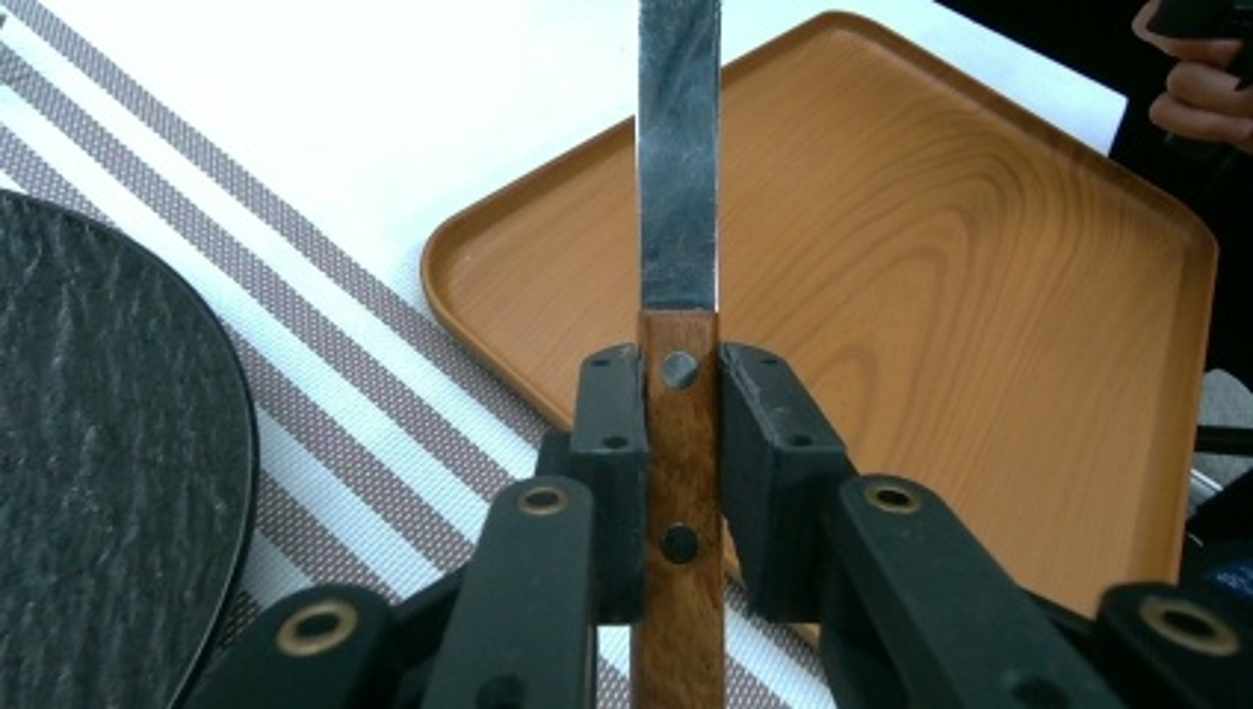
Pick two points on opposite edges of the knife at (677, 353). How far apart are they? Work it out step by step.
Physical span ≈ 1.1 cm
Opposite edges: (642, 353), (716, 353)
Apparent span = 716 − 642 = 74 px
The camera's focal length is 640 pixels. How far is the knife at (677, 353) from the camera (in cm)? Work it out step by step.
Depth = focal length × physical span ÷ apparent span = 640 × 1.1 ÷ 74 = 9.5 cm
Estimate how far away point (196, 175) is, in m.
0.237
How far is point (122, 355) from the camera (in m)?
0.172
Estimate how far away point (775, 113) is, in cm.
35.3
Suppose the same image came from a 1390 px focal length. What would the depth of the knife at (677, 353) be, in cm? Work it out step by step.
Depth = focal length × physical span ÷ apparent span = 1390 × 1.1 ÷ 74 = 20.7 cm
